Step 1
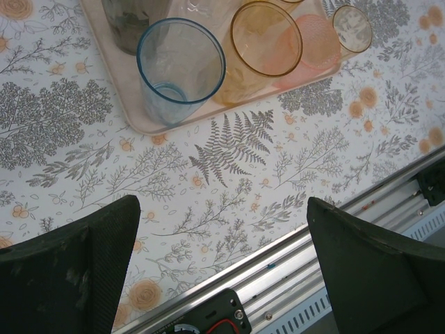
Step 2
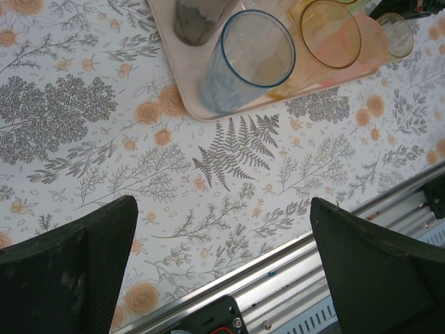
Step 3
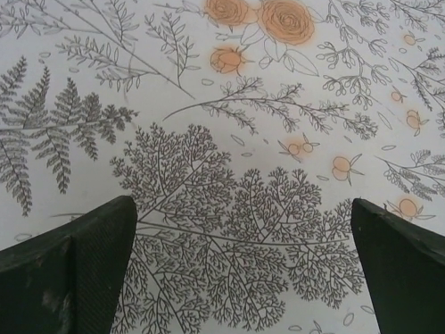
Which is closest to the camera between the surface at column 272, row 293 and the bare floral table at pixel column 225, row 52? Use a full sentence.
Between the surface at column 272, row 293 and the bare floral table at pixel column 225, row 52, the one more in the foreground is the surface at column 272, row 293.
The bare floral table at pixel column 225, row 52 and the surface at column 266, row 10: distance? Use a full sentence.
The distance separating the bare floral table at pixel column 225, row 52 and the surface at column 266, row 10 is roughly 1.9 inches.
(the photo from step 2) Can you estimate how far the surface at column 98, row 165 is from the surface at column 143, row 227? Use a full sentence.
The Euclidean distance from the surface at column 143, row 227 to the surface at column 98, row 165 measures 3.8 inches.
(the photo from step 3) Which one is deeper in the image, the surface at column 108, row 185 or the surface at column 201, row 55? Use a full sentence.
When the surface at column 201, row 55 and the surface at column 108, row 185 are compared by camera distance, the farther is the surface at column 201, row 55.
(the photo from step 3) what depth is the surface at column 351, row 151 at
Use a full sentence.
In camera coordinates, the surface at column 351, row 151 has a depth of 8.2 inches.
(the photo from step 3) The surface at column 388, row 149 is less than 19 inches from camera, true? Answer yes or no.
Yes
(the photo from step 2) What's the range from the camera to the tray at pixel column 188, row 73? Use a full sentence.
The depth at the tray at pixel column 188, row 73 is 15.9 inches.
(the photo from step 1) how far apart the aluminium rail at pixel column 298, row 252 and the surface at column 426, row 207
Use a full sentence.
A string stretched from the aluminium rail at pixel column 298, row 252 to the surface at column 426, row 207 would measure 11.6 inches.
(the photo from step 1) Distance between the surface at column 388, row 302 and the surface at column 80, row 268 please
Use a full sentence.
The actual distance between the surface at column 388, row 302 and the surface at column 80, row 268 is close to 3.7 inches.
